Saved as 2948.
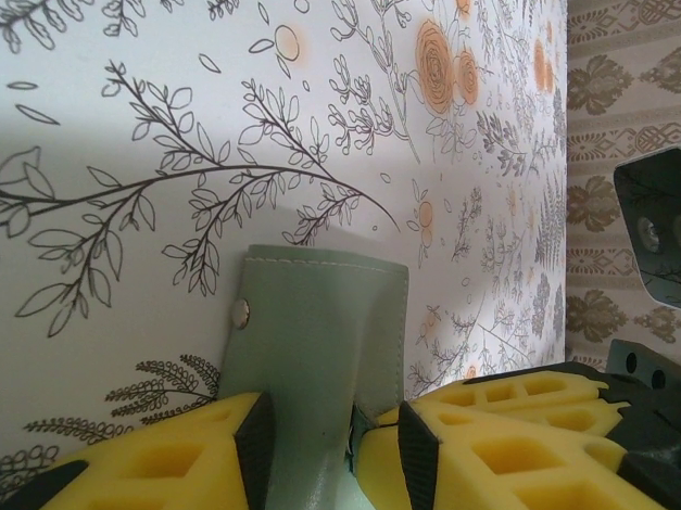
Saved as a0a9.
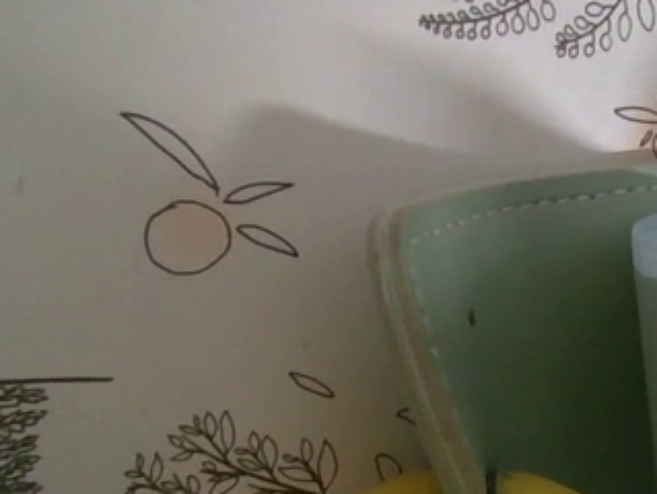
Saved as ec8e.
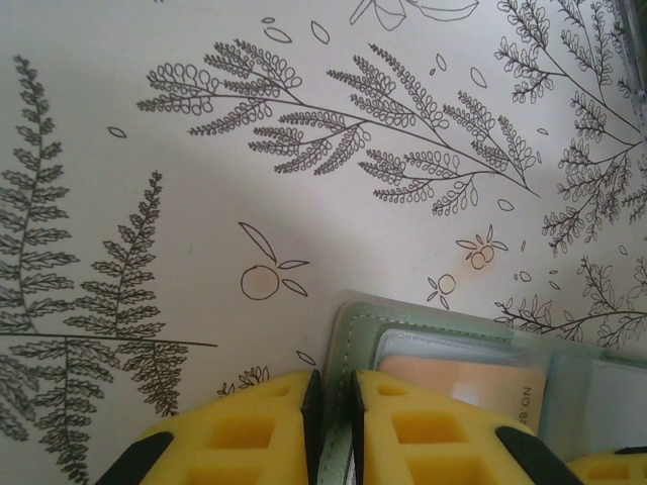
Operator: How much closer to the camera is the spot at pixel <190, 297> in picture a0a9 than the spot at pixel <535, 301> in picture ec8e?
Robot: 0.036 metres
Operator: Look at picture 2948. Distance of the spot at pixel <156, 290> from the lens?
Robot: approx. 0.084 metres
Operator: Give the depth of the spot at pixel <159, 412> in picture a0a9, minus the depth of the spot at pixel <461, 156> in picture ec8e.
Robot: -0.020 metres
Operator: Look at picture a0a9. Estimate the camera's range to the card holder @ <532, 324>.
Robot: approx. 0.096 metres
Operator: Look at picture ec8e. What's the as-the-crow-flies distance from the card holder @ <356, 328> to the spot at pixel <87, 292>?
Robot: approx. 0.058 metres
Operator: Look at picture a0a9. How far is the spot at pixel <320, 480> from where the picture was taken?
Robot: approx. 0.094 metres
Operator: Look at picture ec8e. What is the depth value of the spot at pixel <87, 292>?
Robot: approx. 0.074 metres
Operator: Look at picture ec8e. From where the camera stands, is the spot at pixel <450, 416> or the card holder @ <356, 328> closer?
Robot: the spot at pixel <450, 416>
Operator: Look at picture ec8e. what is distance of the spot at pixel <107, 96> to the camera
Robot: approx. 0.073 metres
